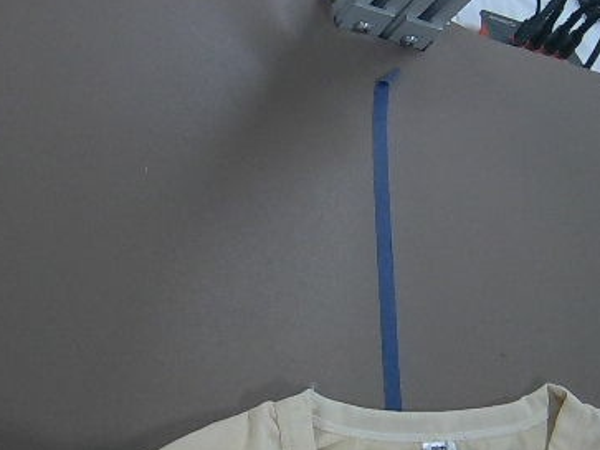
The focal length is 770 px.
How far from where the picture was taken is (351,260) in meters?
0.42

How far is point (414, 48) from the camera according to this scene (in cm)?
49.6

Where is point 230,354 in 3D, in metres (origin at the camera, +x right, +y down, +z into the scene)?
(-0.033, 0.062, 0.365)

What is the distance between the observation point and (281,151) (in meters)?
0.42

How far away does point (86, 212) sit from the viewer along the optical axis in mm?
358

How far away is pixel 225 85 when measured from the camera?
1.386ft

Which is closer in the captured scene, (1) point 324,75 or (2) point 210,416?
(2) point 210,416

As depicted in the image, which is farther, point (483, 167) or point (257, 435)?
point (483, 167)

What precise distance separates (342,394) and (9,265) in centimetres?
17.4

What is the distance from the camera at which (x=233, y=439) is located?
13.62 inches

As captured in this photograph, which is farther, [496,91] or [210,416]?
[496,91]

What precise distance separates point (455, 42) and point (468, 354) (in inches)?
8.14

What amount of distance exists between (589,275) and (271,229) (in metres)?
0.21

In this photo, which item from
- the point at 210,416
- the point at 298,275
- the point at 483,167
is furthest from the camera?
the point at 483,167

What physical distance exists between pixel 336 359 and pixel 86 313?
12.9cm

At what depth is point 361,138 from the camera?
45.2 centimetres

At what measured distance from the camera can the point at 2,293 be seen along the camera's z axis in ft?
1.07

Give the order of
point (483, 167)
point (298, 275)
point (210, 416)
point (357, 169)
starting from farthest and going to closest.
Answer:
1. point (483, 167)
2. point (357, 169)
3. point (298, 275)
4. point (210, 416)

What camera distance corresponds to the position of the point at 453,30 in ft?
1.70

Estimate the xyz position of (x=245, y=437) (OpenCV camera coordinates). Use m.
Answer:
(-0.025, 0.098, 0.349)

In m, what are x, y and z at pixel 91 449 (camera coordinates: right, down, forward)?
(-0.089, 0.097, 0.320)

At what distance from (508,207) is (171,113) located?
215 millimetres

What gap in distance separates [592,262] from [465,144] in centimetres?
10.9
